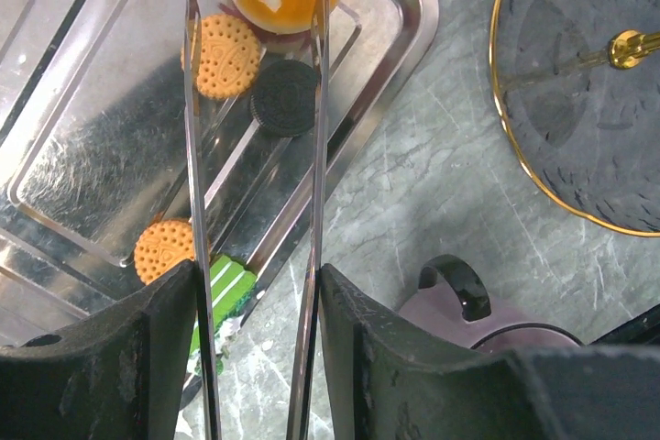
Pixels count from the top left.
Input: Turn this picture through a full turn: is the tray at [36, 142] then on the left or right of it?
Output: Left
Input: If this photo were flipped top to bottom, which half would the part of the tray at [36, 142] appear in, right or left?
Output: Left
